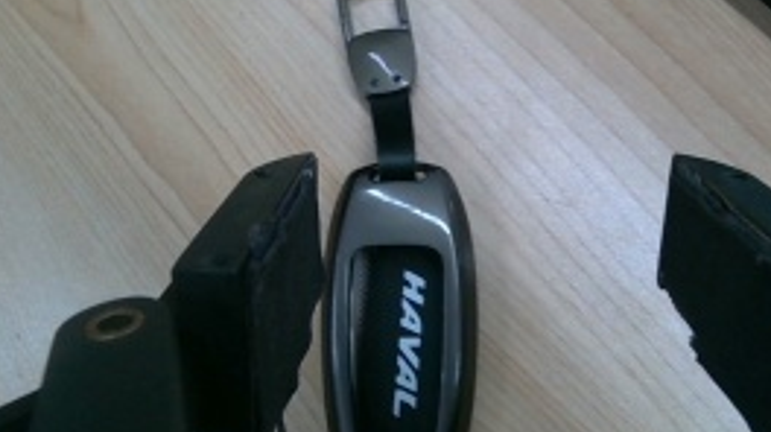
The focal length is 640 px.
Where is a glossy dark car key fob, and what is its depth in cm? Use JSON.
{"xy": [401, 290], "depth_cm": 16.4}
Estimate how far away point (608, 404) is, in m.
0.173
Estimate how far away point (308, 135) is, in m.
0.195
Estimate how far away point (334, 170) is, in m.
0.192
